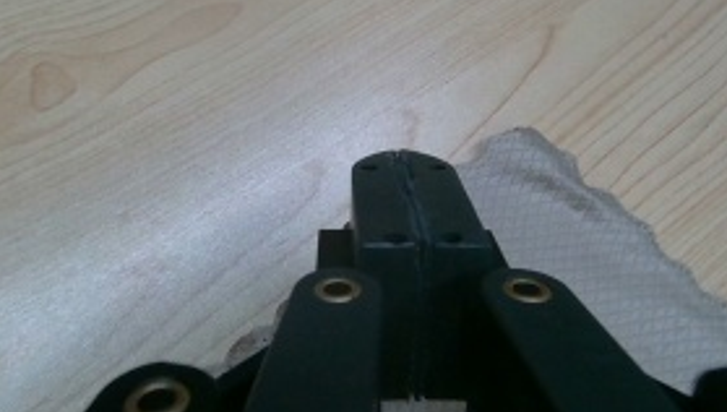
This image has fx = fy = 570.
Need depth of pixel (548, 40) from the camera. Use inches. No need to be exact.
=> Around 7 in
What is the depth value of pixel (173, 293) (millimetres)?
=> Around 128 mm
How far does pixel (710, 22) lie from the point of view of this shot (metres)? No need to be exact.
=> Around 0.21 m
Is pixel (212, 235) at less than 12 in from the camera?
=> Yes
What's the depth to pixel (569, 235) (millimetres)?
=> Around 148 mm
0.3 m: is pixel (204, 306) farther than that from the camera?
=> No
